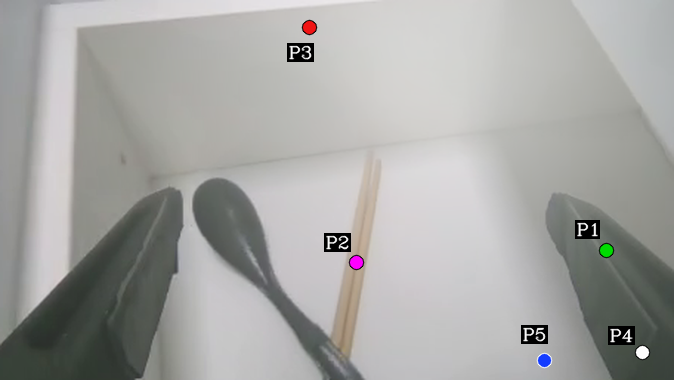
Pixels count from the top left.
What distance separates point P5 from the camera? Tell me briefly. About 31.1 centimeters.
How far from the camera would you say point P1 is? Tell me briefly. Its depth is about 10.2 centimeters.
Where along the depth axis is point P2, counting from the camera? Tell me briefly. 33.3 centimeters or so.
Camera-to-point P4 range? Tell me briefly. Roughly 8.7 centimeters.
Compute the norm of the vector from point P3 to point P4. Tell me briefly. Somewhere around 24.3 centimeters.
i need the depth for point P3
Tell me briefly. 28.3 centimeters or so.
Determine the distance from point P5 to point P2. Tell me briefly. The distance is about 13.8 centimeters.
